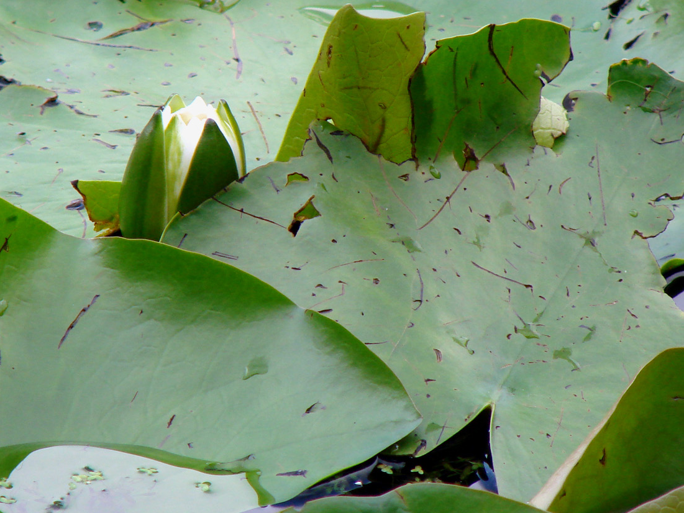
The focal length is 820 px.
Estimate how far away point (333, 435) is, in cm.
25.9
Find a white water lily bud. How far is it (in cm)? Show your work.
Location: (177, 165)
Edge pixels: (122, 234), (227, 105)
Size in the image = sqrt((227 - 122)^2 + (234 - 105)^2) = 166 px
Real size ≈ 6.4 cm
Distance from the camera = focal length * real size / size in the image = 820 * 6.4 / 166 = 31.6 cm
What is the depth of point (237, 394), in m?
0.27
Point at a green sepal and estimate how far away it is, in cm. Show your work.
Location: (146, 184)
Edge pixels: (139, 236), (158, 110)
Size in the image = sqrt((158 - 139)^2 + (236 - 110)^2) = 127 px
Real size ≈ 5.0 cm
Distance from the camera = focal length * real size / size in the image = 820 * 5.0 / 127 = 32.3 cm
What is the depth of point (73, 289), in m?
0.28
